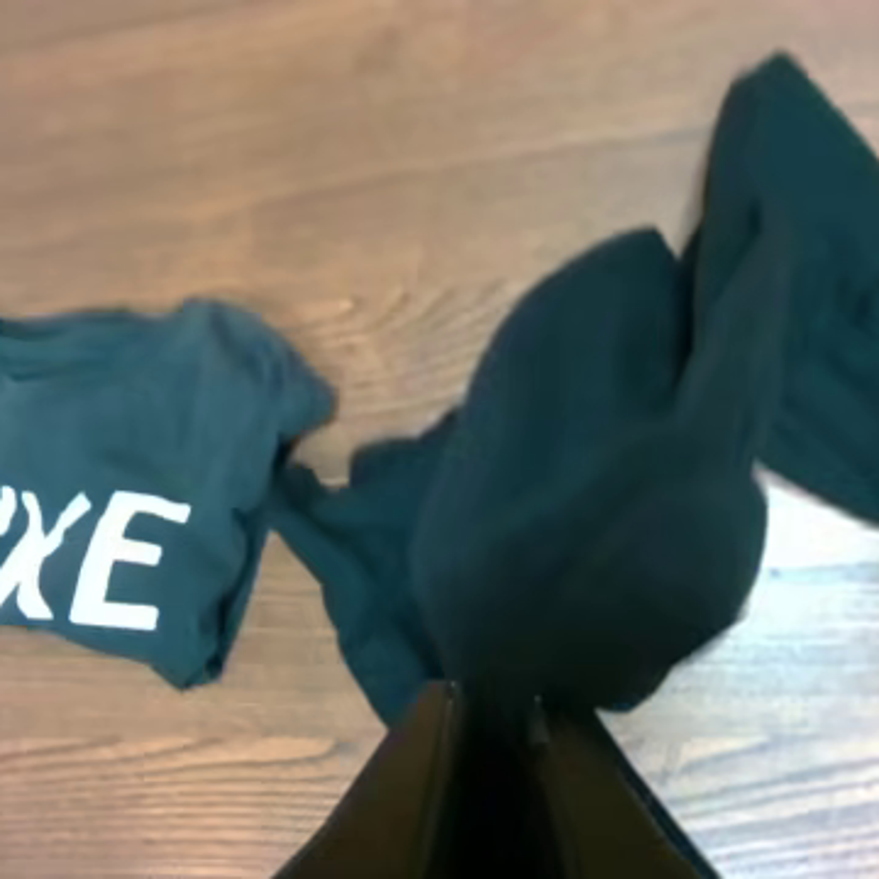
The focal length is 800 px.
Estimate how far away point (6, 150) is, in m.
0.63
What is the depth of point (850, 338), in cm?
45.1
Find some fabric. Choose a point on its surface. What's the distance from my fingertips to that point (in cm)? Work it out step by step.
Where the fingertips would meet: pixel (491, 722), depth ≈ 9.5 cm
Fabric: pixel (140, 411), depth ≈ 50.5 cm
Ahead = object depth - fingertip depth = 50.5 - 9.5 = 41.0 cm
Right of the fingertips ≈ -22.8 cm
Down from the fingertips ≈ -5.3 cm
Distance = √(ahead² + right² + down²) = √(41.0² + (-22.8)² + (-5.3)²) = 47.2 cm
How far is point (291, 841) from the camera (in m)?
0.48
